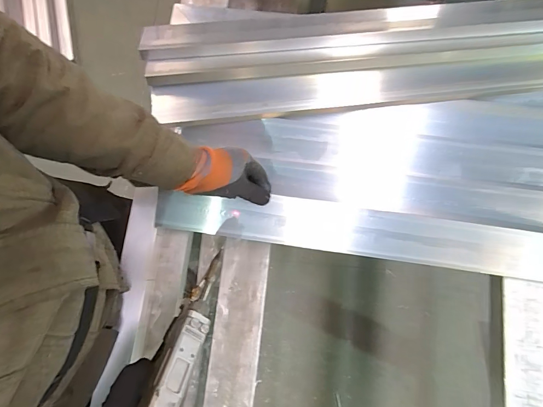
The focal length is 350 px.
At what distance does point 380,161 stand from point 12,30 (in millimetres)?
534

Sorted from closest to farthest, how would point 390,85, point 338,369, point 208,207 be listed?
point 208,207
point 390,85
point 338,369

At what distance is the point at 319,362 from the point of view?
1.301 metres

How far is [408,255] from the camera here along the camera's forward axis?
1.918 feet

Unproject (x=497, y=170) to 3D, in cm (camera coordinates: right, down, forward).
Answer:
(38.9, -5.7, 62.3)

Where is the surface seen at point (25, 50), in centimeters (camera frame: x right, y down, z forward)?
(-24.4, -15.2, 33.4)

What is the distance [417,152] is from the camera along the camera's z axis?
2.044 ft

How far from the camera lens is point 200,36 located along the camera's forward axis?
1.962 feet

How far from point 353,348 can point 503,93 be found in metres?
0.996

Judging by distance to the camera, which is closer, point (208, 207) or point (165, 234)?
point (208, 207)

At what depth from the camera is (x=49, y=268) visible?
10.73 inches

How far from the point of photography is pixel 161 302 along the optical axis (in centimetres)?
59.2

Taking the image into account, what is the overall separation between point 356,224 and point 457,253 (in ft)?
0.565

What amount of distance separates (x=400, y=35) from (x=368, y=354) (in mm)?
1100

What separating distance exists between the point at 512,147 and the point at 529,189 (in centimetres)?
7.6

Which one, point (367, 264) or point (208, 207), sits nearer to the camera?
point (208, 207)

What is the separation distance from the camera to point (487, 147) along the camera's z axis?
627 millimetres

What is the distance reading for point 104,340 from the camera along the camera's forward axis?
18.59 inches

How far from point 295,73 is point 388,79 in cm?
15.8

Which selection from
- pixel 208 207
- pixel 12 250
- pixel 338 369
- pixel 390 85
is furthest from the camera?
pixel 338 369

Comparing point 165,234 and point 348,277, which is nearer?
point 165,234

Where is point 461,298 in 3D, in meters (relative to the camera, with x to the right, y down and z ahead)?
(0.665, 0.336, 1.269)

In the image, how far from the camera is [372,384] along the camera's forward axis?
4.217 feet
